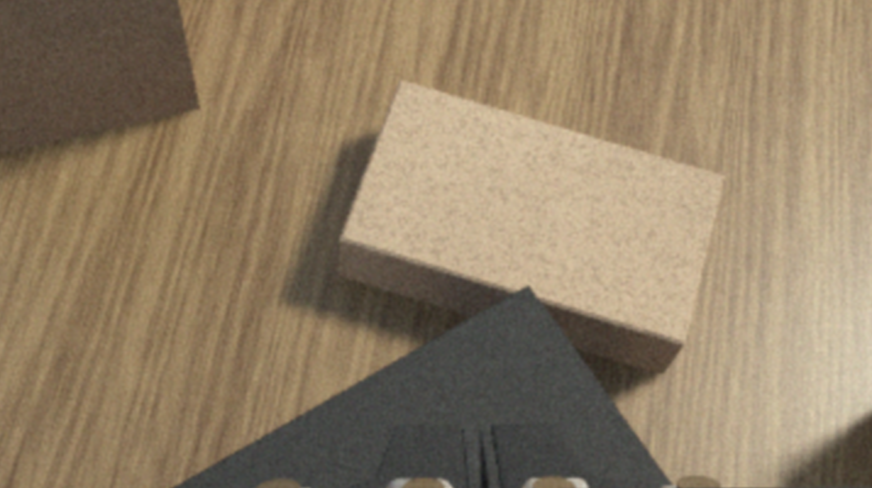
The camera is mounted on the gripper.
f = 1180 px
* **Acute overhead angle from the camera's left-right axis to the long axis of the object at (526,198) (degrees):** 17
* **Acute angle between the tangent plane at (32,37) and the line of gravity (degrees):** 0
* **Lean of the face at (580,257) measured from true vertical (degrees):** 90
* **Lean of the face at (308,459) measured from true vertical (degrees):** 90
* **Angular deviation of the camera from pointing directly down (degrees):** 27
